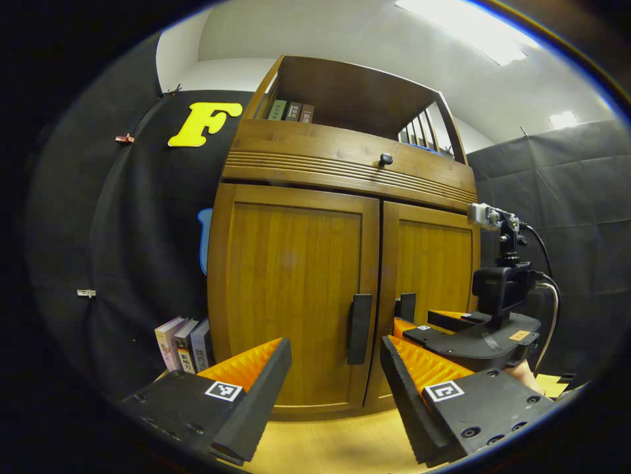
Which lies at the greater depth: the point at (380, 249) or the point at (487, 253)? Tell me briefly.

The point at (487, 253) is more distant.

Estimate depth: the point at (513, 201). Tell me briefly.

795 mm from the camera.

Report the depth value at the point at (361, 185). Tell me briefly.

Depth: 357 mm.

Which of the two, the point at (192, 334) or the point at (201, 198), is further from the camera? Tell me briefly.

The point at (201, 198) sits farther back.

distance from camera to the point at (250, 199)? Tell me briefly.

It's roughly 323 mm from the lens.

